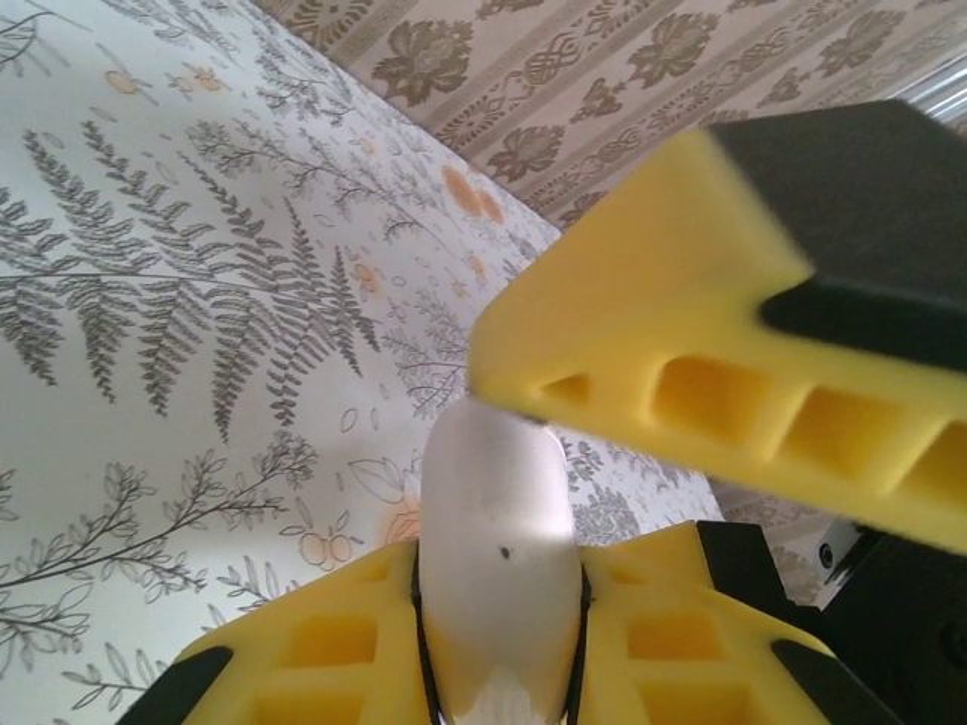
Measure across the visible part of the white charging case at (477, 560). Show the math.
Physical size ≈ 2.1 cm
Endpoints: (419, 560), (579, 560)
Size in the image = 579 - 419 = 160 px
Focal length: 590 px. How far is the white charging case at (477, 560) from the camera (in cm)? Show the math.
Depth = focal length · physical size / size in the image = 590 · 2.1 / 160 = 7.7 cm
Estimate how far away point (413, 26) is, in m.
0.362
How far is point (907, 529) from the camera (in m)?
0.055
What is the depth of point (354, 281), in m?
0.247
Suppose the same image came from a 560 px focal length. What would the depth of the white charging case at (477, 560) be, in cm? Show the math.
Depth = focal length · physical size / size in the image = 560 · 2.1 / 160 = 7.3 cm
